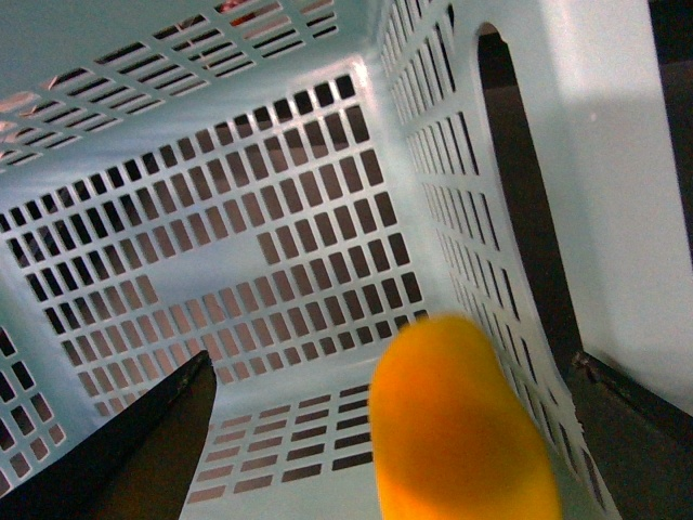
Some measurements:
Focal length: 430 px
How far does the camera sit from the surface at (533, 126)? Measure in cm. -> 9.6
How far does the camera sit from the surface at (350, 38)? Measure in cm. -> 23.0
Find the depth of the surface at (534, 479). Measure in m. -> 0.151
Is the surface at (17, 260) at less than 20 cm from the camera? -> No.
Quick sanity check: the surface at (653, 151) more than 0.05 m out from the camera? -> Yes.
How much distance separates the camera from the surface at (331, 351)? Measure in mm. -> 302
